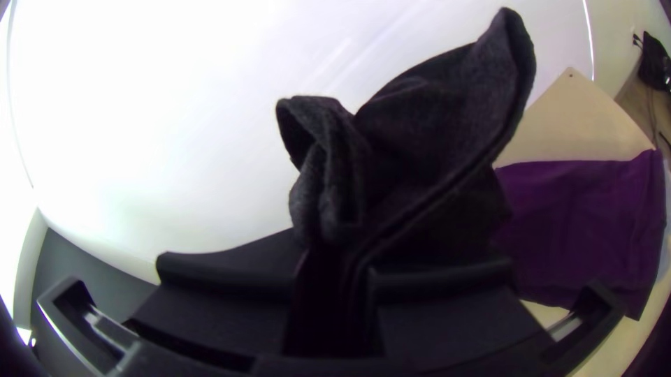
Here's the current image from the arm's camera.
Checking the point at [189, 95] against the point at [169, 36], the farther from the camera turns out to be the point at [189, 95].
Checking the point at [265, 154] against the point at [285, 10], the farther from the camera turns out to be the point at [265, 154].
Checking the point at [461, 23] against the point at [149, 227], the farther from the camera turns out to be the point at [149, 227].
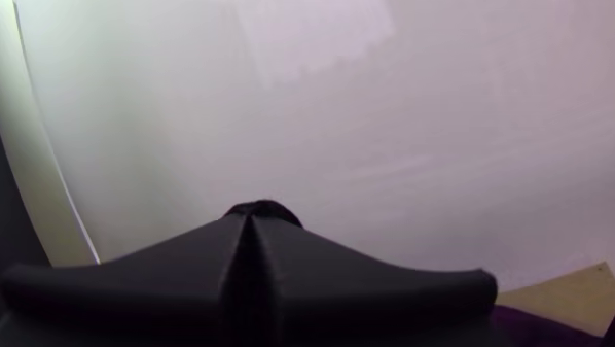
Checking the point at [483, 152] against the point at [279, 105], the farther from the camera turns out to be the point at [279, 105].
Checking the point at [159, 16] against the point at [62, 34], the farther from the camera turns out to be the point at [62, 34].
